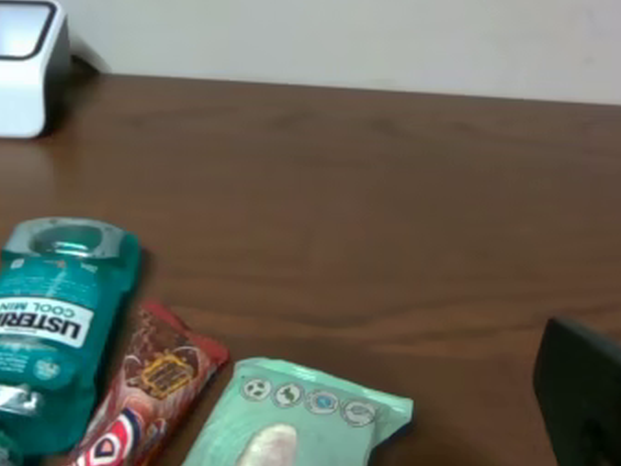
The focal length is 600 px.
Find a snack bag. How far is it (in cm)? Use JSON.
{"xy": [296, 424], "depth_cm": 23.2}
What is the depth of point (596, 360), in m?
0.081
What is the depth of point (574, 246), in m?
0.390
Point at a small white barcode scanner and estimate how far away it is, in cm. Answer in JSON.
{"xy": [6, 63], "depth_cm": 47.7}
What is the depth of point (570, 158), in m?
0.490
